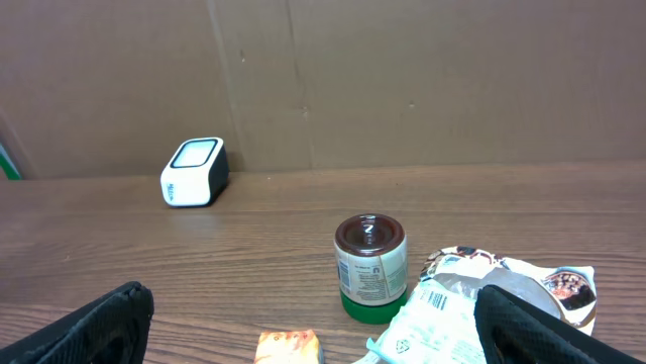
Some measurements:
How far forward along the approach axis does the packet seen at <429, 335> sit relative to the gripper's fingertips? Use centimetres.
roughly 9.1 cm
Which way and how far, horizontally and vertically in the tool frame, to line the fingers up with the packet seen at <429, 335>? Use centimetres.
right: 7.6 cm and down: 12.1 cm
